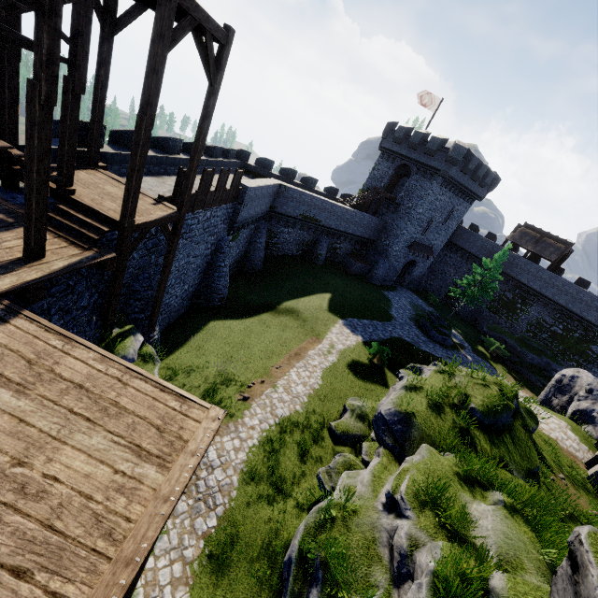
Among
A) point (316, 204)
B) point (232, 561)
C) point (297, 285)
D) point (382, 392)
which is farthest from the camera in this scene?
point (316, 204)

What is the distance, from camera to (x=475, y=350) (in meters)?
31.9

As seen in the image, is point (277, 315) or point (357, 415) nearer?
point (357, 415)

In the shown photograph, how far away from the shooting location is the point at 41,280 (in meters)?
6.55

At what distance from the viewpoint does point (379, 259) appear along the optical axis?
37.3 m

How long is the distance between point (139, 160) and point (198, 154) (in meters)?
3.01

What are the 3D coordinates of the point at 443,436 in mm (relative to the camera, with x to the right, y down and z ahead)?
(4764, 4548, 9867)

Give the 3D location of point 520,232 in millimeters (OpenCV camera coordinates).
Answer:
(29154, -8777, 39281)

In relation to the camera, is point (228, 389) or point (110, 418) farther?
point (228, 389)

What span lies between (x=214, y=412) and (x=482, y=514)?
22.4ft

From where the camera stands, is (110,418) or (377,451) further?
(377,451)

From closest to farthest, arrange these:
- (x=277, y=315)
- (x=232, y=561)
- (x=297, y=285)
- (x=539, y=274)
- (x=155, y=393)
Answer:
(x=155, y=393) → (x=232, y=561) → (x=277, y=315) → (x=297, y=285) → (x=539, y=274)

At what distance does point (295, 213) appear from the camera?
97.1 ft

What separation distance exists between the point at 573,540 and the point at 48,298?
11.9 m

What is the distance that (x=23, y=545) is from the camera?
3236 millimetres

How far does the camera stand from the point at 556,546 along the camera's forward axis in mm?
6691

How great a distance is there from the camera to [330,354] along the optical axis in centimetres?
1941

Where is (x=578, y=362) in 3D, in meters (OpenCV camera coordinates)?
(31.53, 7.11, 33.69)

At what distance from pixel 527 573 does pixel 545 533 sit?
1.45 metres

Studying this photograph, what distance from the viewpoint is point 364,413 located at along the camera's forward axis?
14.9m

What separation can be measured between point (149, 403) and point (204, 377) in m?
10.0

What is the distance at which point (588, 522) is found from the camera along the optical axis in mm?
10047

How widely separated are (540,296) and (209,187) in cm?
4024
